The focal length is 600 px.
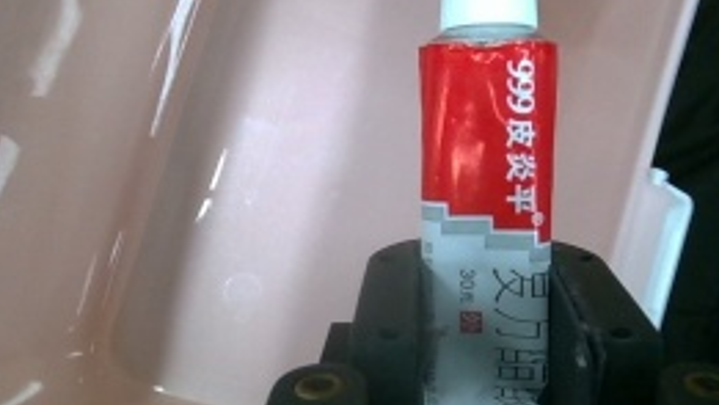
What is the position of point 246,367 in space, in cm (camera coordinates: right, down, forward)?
(-4.8, 7.1, 25.6)

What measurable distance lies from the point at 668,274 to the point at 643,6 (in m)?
0.079

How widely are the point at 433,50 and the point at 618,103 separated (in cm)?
9.9

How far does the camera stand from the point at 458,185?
9.2cm

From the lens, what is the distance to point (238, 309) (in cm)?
25.7

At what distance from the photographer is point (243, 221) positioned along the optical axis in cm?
26.0

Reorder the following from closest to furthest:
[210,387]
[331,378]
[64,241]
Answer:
[331,378] → [64,241] → [210,387]

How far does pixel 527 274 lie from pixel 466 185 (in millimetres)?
17

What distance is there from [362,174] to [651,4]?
134 millimetres

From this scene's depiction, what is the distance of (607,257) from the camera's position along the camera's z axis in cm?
14.2

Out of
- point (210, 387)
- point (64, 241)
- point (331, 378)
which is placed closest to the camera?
point (331, 378)

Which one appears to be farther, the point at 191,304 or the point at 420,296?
the point at 191,304

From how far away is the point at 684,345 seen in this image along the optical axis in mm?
331

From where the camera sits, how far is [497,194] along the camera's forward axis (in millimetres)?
91

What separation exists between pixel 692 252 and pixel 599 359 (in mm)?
306

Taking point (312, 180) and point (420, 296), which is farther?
point (312, 180)

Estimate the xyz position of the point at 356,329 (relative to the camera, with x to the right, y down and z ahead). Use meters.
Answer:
(0.000, 0.017, 0.078)

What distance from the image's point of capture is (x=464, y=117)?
0.299 feet

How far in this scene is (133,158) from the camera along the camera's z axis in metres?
0.258

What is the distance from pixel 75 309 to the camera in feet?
0.819

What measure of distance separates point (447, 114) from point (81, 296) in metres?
0.209

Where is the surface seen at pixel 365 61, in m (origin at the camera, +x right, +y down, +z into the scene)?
(0.003, -0.061, 0.267)

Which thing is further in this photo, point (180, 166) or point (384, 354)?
point (180, 166)
